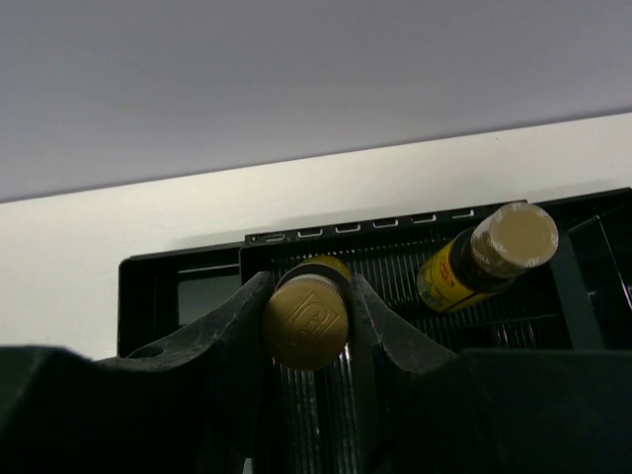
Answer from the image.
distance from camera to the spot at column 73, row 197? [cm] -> 35.1 cm
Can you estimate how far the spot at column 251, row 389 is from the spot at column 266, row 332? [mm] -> 16 mm
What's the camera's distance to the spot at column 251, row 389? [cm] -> 10.7 cm
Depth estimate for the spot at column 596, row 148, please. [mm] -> 336 mm
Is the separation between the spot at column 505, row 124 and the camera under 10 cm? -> no
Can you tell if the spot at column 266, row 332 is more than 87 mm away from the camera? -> yes
